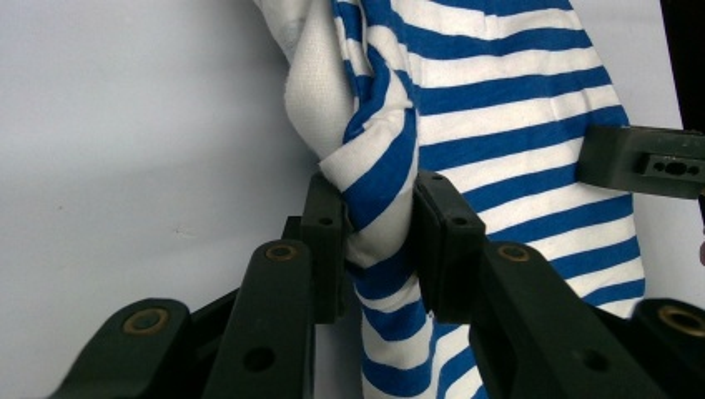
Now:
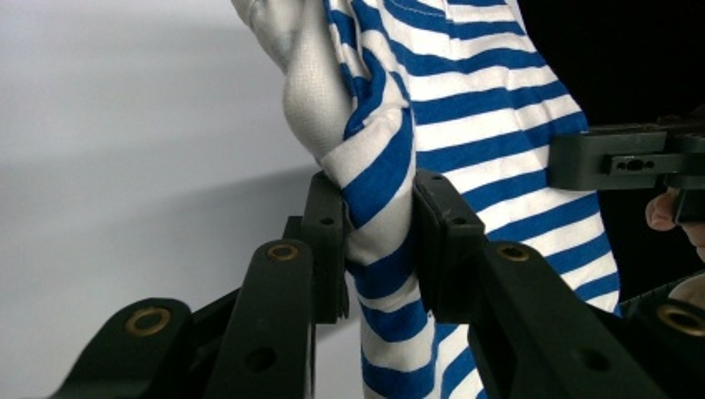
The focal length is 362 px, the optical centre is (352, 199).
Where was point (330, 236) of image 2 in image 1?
on the gripper
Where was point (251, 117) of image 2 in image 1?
[171, 216]
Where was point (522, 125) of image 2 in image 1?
moved
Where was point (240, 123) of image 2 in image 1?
[139, 236]
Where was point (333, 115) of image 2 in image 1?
moved
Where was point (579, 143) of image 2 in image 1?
moved
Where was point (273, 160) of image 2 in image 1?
hidden
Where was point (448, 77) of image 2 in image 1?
moved
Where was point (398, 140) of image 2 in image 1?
moved
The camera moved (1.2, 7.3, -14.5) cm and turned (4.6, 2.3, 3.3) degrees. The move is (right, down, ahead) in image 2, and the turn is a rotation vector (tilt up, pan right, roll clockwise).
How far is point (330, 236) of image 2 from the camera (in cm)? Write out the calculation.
Same point in image 1: it moves with the camera, so can't triangulate
Depth by eye ≈ 7.5 cm
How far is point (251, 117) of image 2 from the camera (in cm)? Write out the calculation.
Same point in image 1: (171, 216)
Lens distortion: small
Corrected for the turn = (171, 216) rotated by (-4.6, -2.3, -3.3) degrees = (153, 257)
Parallax in y = 257 - 117 = 140 px
Pixels from centre = 257 - 199 = 58 px
Depth = (focal length * move down - pixels from centre * move ahead) / parallax = (362 * 7.3 - 58 * (-14.5)) / 140 = (2642.6 - (-841)) / 140 = 3483.6 / 140 = 24.9 cm
